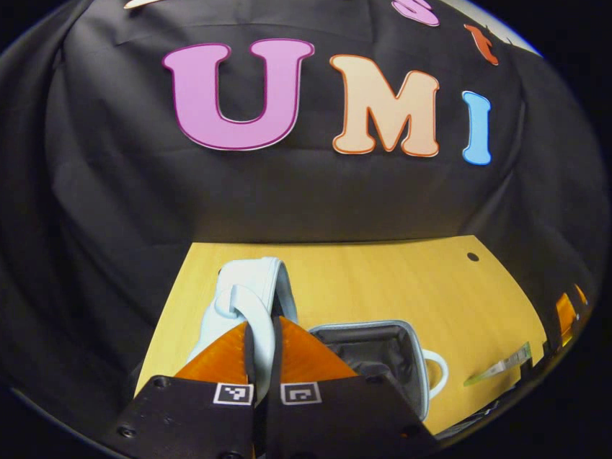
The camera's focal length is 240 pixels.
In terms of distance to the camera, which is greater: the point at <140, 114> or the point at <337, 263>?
The point at <337, 263>.

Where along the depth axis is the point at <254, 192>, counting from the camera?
About 55.9 centimetres.

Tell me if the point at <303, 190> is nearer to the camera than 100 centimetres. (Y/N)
Y.

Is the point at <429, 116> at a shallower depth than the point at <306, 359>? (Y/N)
N.

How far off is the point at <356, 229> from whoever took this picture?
About 67.6 centimetres.

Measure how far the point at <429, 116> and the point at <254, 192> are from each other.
About 53.8 centimetres.

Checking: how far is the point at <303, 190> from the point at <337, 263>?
About 24.4 centimetres.

